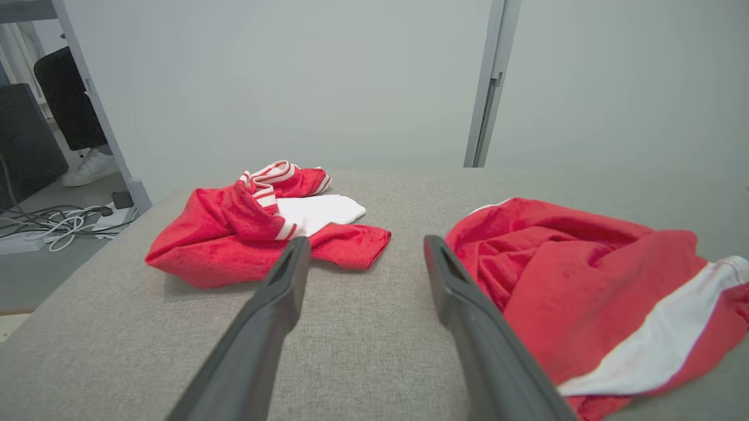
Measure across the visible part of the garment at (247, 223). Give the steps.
Actual size ≈ 20.6 cm
Edge pixels: (160, 234), (364, 210)
Size in pixels = √((364 - 160)² + (234 - 210)²) = 205 px
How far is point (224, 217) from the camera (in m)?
0.262
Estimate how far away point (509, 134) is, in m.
0.807
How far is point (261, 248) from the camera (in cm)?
25.9
